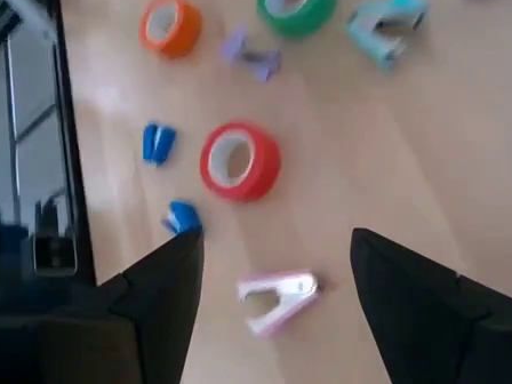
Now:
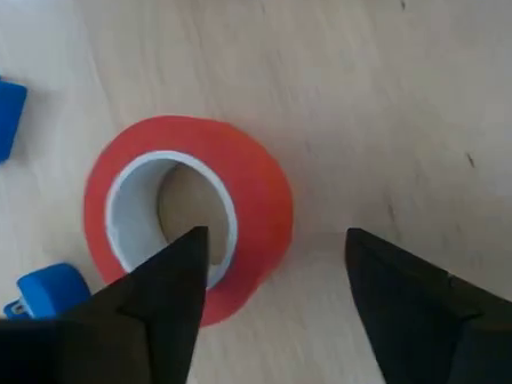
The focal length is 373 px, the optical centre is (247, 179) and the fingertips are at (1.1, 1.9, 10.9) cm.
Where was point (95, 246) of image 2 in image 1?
[203, 175]
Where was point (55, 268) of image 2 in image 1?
[180, 204]
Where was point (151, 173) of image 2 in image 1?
[226, 145]
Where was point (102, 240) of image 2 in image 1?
[206, 172]
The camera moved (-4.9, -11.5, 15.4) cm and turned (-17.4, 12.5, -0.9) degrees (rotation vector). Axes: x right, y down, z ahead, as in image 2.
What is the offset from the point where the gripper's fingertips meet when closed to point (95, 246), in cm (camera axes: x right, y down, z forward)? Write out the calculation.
In image 1: (203, 175)
Lens distortion: small
With the camera's turn undone = (203, 175) rotated by (17.4, -12.5, 0.9) degrees = (112, 52)
Disparity in y = 52 - 246 = -194 px
Pixels from centre = 52 - 179 = -127 px
Depth = (focal length · move down - pixels from centre · move ahead) / disparity = (373 · (-11.5) - (-127) · 15.4) / (-194) = (-4289.5 - (-1955.8)) / (-194) = -2333.7 / (-194) = 12.0 cm
Right of the camera = (x - centre x) · depth / focal length = (95 - 247) · 12.0 / 373 = -4.9 cm
Down from the camera = (y - centre y) · depth / focal length = (246 - 179) · 12.0 / 373 = 2.2 cm
Offset = (right, down, depth) - fingertips = (-4.9, 2.2, 12.0) - (1.1, 1.9, 10.9) = (-6.0, 0.3, 1.1) cm
Between the fingers? no
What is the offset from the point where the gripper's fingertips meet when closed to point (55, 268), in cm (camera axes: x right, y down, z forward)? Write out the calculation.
In image 1: (180, 204)
Lens distortion: small
With the camera's turn undone = (180, 204) rotated by (17.4, -12.5, 0.9) degrees = (88, 84)
Disparity in y = 84 - 268 = -184 px
Pixels from centre = 84 - 179 = -95 px
Depth = (focal length · move down - pixels from centre · move ahead) / disparity = (373 · (-11.5) - (-95) · 15.4) / (-184) = (-4289.5 - (-1463)) / (-184) = -2826.5 / (-184) = 15.4 cm
Right of the camera = (x - centre x) · depth / focal length = (55 - 247) · 15.4 / 373 = -7.9 cm
Down from the camera = (y - centre y) · depth / focal length = (268 - 179) · 15.4 / 373 = 3.7 cm
Offset = (right, down, depth) - fingertips = (-7.9, 3.7, 15.4) - (1.1, 1.9, 10.9) = (-9.0, 1.8, 4.5) cm
Between the fingers? no
